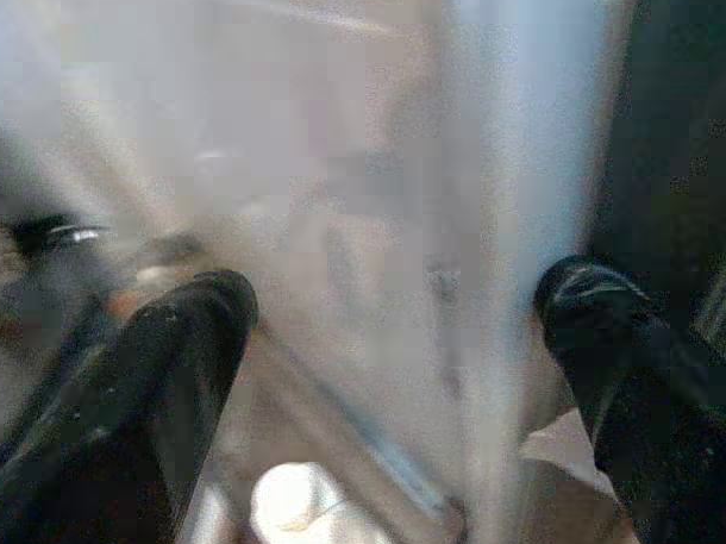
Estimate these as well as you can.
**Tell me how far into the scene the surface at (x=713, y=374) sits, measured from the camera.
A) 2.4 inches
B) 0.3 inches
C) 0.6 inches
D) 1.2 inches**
A

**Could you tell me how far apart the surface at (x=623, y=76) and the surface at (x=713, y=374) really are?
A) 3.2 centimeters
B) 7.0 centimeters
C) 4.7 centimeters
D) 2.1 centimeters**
C

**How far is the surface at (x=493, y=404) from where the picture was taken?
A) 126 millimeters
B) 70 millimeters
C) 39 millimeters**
A

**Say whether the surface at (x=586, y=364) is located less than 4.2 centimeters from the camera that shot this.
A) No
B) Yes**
A

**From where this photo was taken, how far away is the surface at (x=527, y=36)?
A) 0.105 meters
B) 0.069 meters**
B

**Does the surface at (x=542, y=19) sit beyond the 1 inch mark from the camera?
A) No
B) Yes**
B

